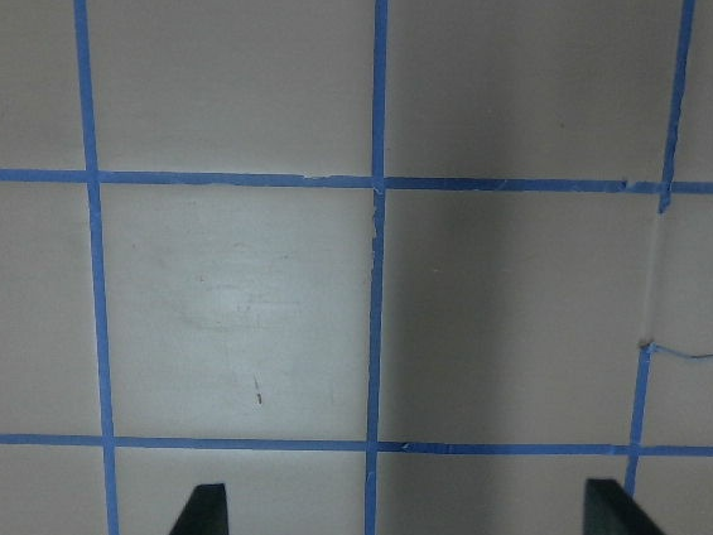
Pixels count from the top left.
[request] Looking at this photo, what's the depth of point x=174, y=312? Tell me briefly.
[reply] 512 mm.
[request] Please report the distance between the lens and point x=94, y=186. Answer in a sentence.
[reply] That's 494 mm.
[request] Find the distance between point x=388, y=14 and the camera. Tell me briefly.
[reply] Around 472 mm.
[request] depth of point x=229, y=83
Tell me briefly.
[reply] 480 mm.
